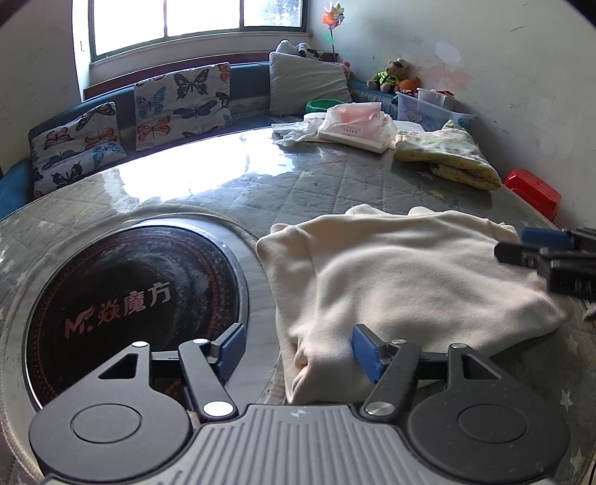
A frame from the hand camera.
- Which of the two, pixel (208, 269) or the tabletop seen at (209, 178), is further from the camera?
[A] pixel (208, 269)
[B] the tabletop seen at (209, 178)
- [B]
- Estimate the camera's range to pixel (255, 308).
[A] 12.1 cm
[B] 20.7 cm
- [B]
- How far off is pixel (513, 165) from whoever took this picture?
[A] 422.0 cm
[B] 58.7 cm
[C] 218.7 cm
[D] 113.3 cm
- [D]
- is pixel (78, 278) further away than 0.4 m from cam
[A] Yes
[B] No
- [B]
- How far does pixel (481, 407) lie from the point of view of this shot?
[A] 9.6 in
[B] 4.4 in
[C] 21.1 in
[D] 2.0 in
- [D]
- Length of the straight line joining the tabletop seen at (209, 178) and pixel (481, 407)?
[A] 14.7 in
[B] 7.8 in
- [A]
